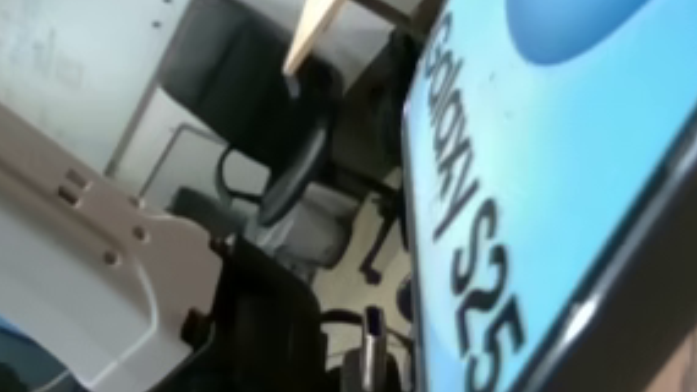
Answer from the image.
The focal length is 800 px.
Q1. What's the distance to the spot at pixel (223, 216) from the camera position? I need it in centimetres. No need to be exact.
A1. About 313 centimetres from the camera.

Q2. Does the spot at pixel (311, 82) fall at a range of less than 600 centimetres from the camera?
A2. Yes.

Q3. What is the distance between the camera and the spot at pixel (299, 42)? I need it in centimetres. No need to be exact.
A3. About 223 centimetres from the camera.

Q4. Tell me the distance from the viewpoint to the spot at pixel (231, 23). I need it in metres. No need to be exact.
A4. Somewhere near 2.67 metres.

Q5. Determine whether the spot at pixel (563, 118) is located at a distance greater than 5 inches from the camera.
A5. No.

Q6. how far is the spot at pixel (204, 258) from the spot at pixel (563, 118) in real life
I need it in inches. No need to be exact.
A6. It comes to 11 inches.

